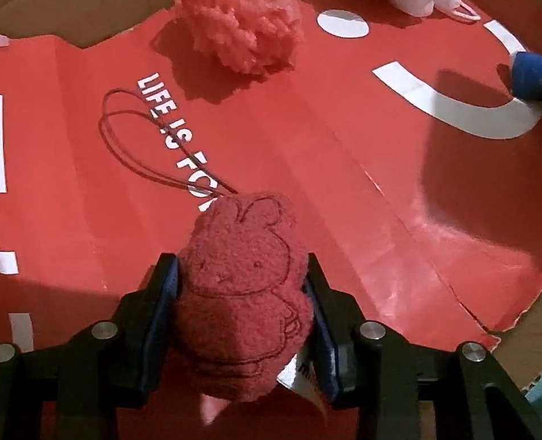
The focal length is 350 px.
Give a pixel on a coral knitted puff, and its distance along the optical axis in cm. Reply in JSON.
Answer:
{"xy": [240, 15], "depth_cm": 12.7}

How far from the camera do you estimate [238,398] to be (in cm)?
8.8

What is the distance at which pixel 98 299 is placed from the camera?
113 millimetres

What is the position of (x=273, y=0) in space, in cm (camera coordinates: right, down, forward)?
(0.3, -9.2, 12.7)

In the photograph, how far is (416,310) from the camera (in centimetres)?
12.3

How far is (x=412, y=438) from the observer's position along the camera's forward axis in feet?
0.168

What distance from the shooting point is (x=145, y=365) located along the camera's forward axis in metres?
0.072

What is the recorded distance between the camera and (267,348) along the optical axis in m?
0.086

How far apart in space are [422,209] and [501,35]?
16.5 cm

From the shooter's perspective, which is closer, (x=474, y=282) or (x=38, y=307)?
(x=38, y=307)

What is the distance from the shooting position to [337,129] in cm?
15.4

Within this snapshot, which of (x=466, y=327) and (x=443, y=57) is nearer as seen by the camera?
(x=466, y=327)

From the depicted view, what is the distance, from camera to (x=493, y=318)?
0.374ft

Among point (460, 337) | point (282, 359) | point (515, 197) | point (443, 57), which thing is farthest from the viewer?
point (443, 57)

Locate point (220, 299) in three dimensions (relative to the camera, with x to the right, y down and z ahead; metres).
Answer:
(-0.013, 0.021, 0.091)

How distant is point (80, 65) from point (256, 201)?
0.483ft

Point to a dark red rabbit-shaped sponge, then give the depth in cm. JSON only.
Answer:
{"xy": [243, 295], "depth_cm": 9.2}

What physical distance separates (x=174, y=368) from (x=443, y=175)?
13.4 centimetres

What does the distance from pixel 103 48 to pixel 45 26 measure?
42 mm
